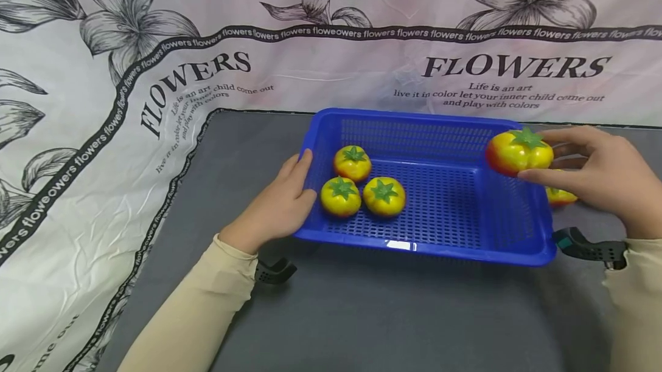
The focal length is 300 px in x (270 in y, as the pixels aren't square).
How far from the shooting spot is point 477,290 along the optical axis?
0.437m

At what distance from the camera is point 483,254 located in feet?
1.202

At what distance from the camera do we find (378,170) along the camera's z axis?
565mm

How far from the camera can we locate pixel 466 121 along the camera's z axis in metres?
0.541

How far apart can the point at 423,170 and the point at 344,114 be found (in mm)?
186

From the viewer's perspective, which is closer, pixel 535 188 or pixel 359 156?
pixel 535 188

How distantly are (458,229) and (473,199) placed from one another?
7.2 centimetres

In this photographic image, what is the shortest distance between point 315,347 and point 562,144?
45.0 cm

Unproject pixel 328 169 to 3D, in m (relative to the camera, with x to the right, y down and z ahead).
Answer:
(-0.005, -0.034, 0.533)

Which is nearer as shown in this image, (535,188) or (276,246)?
(535,188)

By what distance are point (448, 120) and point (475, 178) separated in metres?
0.128

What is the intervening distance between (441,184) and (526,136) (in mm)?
182

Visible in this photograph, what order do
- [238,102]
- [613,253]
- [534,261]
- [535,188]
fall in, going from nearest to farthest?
[613,253], [534,261], [535,188], [238,102]

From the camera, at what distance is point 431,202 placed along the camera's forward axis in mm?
517

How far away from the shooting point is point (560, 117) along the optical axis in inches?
23.39

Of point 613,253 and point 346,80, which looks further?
point 346,80

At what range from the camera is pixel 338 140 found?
1.790 ft

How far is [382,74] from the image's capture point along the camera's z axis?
561mm

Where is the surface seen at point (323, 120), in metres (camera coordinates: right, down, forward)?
(-0.012, -0.124, 0.508)

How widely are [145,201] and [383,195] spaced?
0.376 metres

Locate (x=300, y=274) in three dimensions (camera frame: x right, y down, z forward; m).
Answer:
(-0.049, 0.156, 0.462)

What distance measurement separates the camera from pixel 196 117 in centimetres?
62.4

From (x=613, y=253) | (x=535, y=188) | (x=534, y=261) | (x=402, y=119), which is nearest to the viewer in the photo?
(x=613, y=253)
